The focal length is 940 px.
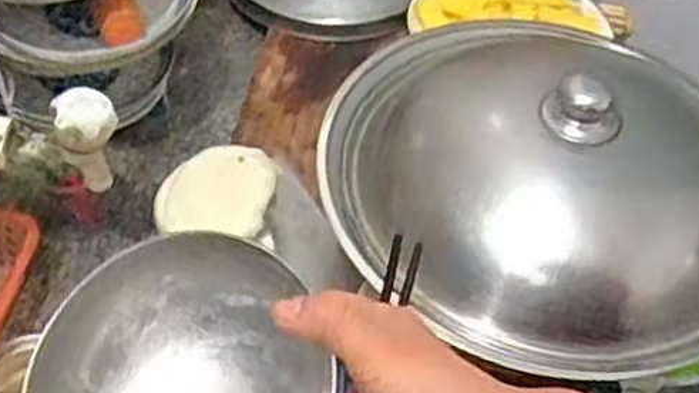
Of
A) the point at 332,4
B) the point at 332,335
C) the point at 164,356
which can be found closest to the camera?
the point at 332,335

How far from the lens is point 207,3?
1.010 metres

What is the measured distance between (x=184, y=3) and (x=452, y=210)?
1.018 ft

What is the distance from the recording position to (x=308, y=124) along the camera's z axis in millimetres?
903

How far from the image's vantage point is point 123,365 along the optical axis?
1.603 feet

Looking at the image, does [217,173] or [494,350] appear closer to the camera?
[494,350]

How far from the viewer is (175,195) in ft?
2.379

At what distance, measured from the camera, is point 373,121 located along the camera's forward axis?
2.437 ft

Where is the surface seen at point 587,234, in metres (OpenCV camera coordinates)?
(0.166, 0.026, 0.664)

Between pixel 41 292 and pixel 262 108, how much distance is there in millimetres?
267

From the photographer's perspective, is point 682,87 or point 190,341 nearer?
point 190,341

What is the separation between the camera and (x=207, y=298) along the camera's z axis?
0.488m

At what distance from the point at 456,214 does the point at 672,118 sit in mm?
206

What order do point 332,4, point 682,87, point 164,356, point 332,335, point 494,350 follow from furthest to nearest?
point 332,4 > point 682,87 > point 494,350 > point 164,356 > point 332,335

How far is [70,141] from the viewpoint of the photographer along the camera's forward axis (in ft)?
2.210

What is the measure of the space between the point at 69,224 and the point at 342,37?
329 millimetres

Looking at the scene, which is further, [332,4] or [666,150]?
[332,4]

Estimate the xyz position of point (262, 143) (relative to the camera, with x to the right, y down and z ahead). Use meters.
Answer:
(-0.081, -0.050, 0.882)

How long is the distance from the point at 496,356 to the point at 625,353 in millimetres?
86

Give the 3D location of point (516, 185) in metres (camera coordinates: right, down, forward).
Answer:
(0.118, -0.008, 0.672)

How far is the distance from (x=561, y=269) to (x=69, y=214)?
426 millimetres

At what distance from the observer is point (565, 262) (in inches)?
25.69

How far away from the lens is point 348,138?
73.9 cm
